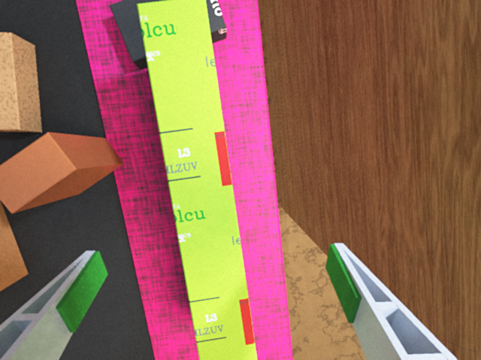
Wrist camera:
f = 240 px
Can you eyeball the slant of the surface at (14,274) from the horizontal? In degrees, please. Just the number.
90
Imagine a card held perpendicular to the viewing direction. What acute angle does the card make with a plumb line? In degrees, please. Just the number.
83
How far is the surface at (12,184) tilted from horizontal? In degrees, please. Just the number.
0
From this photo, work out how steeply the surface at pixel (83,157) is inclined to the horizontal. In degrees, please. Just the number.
90
